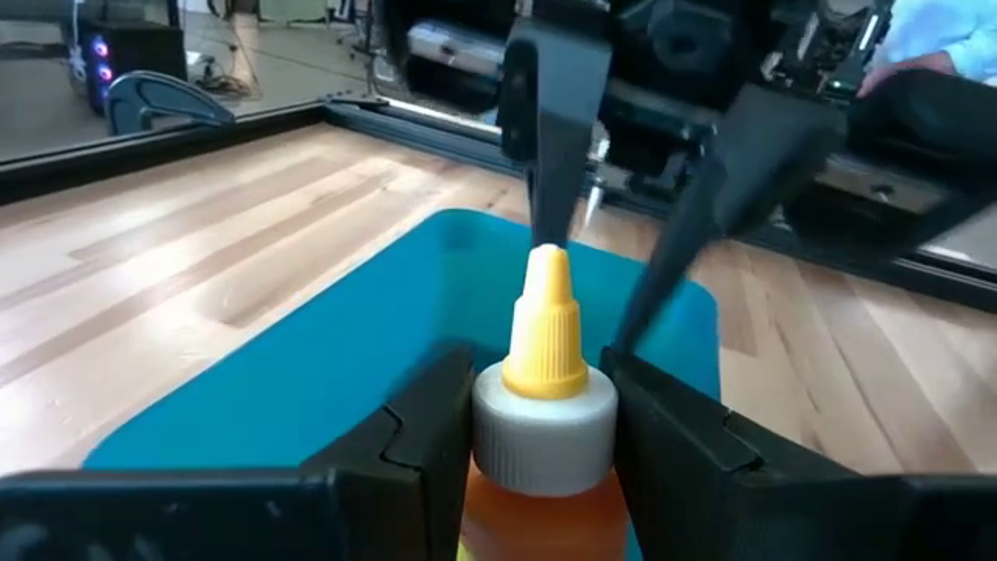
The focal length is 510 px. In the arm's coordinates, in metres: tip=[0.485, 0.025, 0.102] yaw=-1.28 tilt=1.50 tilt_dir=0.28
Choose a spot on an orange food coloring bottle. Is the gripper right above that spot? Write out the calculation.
Orange food coloring bottle: pixel (536, 409)
Spot straight below the gripper: below the image
Offset right in the image ≈ -0.006 m
Offset up in the image ≈ -0.022 m (as if seen from straight overhead; perspective puts the point's pixel above the landing spot)
Image right, in the arm's axes = (cos(yaw), sin(yaw)) = (cos(-1.28), sin(-1.28)) = (0.287, -0.958)
Image up, in the arm's axes = (-sin(yaw), cos(yaw)) = (0.958, 0.287)
Move = offset right × image right + offset up × image up = -0.006 × (0.287, -0.958) + (-0.022) × (0.958, 0.287) = (-0.023, -0.001) m
Target = tip + move = (0.485, 0.025) + (-0.023, -0.001) = (0.462, 0.024) m
Distance to move = √((-0.023)² + (-0.001)²) = 0.023 m
Lined up (within 0.02 m)? 0.023 ≥ 0.02, so no
